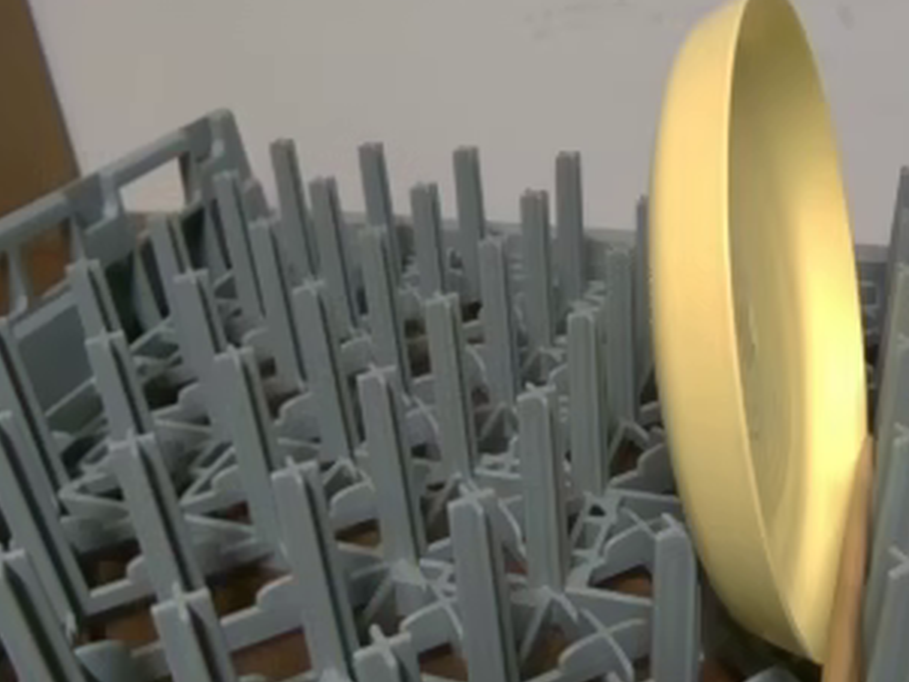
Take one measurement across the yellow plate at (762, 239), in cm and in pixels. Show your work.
True size ≈ 15.7 cm
Edge pixels: (725, 7), (787, 647)
Size in the image = √((787 − 725)² + (647 − 7)²) = 643 px
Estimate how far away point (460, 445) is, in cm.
40.5
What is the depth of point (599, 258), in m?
0.556
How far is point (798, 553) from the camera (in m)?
0.298
